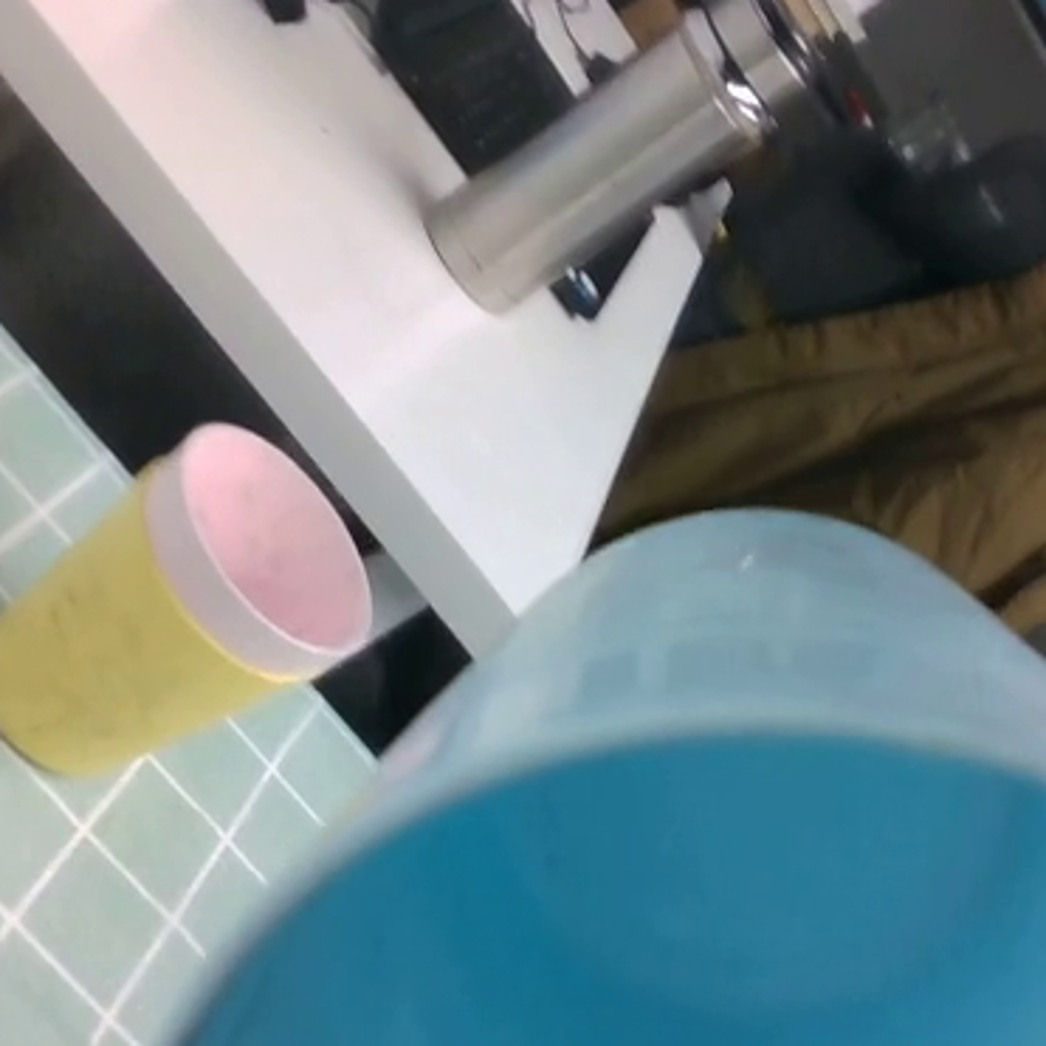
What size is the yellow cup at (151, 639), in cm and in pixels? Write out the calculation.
Physical size ~ 11.6 cm
Endpoints: (17, 749), (323, 500)
Size in pixels = sqrt((323 - 17)**2 + (749 - 500)**2) = 395 px
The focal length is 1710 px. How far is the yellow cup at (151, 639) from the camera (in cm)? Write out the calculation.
Depth = focal length * physical size / size in pixels = 1710 * 11.6 / 395 = 50.2 cm
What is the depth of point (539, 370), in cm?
109.4
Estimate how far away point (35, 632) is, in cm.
49.2
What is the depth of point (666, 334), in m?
1.422
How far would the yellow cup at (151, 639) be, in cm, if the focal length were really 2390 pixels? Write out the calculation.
Depth = focal length * physical size / size in pixels = 2390 * 11.6 / 395 = 70.2 cm
